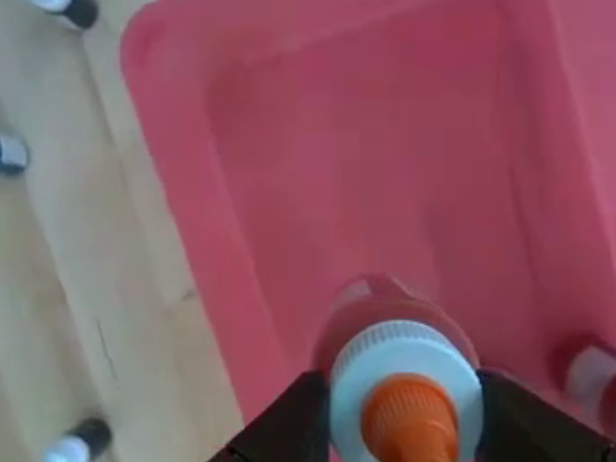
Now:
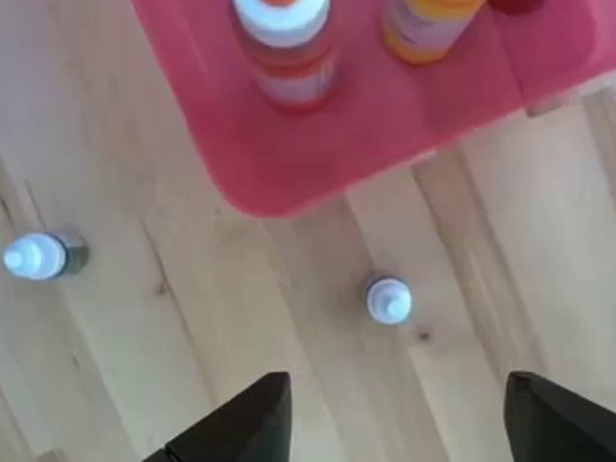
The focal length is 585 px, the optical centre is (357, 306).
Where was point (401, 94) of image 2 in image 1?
hidden
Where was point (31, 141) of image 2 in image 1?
[148, 458]
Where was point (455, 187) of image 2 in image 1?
out of view
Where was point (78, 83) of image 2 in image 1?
[193, 417]
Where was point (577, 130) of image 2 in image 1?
out of view
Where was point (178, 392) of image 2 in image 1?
out of view
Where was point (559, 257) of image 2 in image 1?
out of view
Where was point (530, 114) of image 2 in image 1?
out of view
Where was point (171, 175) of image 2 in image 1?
out of view
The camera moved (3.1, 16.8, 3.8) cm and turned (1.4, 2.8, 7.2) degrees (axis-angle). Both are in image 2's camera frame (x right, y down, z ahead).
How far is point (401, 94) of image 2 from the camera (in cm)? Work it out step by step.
In image 1: hidden, so can't triangulate
Depth ≈ 25.6 cm
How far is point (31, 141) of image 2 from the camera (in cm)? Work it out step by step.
In image 1: (148, 458)
Lens distortion: small
With the camera's turn undone = (148, 458) rotated by (-1.4, -2.8, -7.2) degrees = (136, 504)
Shift in y = 504 - 141 = 363 px
Pixels from centre = 504 - 306 = 198 px
Depth = (focal length * move down - pixels from centre * move ahead) / shift = (585 * 16.8 - 198 * 3.8) / 363 = (9828 - 752.4) / 363 = 9075.6 / 363 = 25.0 cm
